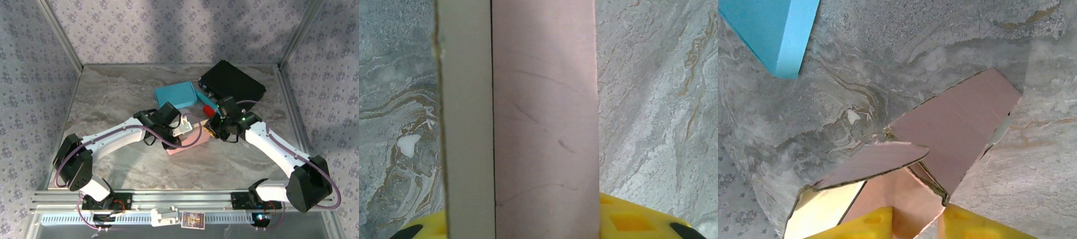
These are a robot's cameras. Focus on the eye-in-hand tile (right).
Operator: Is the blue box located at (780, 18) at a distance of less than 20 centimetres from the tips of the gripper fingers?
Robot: No
